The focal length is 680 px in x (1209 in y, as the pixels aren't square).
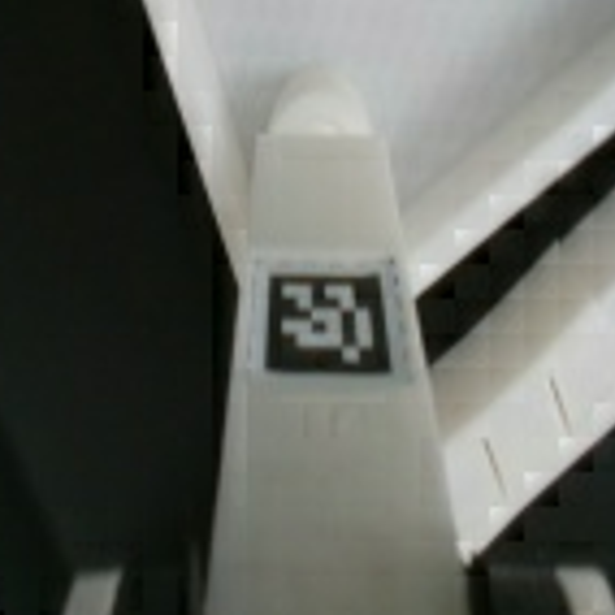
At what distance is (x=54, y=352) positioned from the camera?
0.222 meters

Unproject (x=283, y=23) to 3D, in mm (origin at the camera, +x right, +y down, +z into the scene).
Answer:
(-7, -47, 197)

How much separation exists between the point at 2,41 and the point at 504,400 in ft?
0.517

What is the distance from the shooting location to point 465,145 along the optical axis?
0.668 ft

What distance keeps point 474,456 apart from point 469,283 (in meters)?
0.035

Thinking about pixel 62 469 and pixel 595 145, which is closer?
pixel 595 145

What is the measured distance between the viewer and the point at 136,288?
21.7 cm

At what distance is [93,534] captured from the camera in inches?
9.24

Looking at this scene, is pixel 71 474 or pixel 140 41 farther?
pixel 71 474

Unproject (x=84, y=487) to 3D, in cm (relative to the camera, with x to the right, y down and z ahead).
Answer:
(-7.5, 3.4, 23.1)

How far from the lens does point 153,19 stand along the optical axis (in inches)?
7.02

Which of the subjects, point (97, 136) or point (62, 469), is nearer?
point (97, 136)

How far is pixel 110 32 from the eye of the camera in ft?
0.659

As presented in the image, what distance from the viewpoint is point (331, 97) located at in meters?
0.190

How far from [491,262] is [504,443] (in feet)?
0.119

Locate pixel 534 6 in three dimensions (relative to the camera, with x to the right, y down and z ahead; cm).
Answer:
(6.5, -4.8, 19.5)

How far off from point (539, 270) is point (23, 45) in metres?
0.160

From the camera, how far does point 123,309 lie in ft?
0.717

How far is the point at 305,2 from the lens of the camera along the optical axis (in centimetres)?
19.6

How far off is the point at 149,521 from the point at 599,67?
0.531 ft

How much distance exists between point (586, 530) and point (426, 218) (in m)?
0.087
